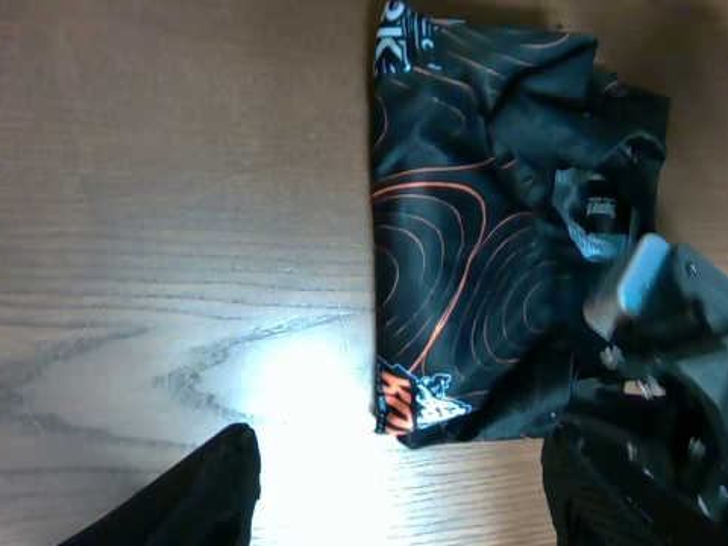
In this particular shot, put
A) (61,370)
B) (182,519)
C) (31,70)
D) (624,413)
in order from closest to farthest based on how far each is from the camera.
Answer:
(182,519), (624,413), (31,70), (61,370)

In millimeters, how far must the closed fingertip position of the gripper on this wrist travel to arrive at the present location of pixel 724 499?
161

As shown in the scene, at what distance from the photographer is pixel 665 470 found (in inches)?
7.35

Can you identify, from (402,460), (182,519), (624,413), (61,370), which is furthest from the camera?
(402,460)

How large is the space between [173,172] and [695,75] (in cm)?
31.3

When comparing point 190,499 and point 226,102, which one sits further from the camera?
point 226,102

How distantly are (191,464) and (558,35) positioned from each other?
25.7cm

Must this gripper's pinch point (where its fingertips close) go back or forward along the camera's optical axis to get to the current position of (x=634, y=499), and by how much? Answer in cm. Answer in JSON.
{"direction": "back", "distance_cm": 3.5}

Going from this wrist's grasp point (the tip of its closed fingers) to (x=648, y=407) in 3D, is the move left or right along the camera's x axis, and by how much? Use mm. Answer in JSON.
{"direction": "right", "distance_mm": 117}

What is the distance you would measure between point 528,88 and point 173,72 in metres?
0.177

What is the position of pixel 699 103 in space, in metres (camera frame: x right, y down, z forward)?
(0.214, -0.108, 0.295)

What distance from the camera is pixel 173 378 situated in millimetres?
275

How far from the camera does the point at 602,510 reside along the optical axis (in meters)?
0.068

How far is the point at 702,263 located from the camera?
0.180 metres

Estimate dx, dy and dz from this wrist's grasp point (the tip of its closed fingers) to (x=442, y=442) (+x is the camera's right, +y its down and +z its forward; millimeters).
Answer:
(40, 66, 194)

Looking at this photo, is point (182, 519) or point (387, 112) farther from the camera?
point (387, 112)

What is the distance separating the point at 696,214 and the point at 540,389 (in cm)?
16.7

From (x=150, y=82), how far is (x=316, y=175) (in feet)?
0.292

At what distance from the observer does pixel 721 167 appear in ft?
1.007

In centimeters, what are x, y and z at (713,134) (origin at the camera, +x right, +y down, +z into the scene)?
(22.7, -9.0, 30.1)

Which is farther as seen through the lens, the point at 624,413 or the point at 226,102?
the point at 226,102

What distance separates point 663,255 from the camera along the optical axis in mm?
178

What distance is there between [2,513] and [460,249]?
28.0cm

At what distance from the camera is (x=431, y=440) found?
0.287 metres

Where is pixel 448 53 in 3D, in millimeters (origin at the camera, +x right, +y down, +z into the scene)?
(42, -108, 240)

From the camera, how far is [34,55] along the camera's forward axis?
0.234 meters

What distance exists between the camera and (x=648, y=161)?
26.9cm
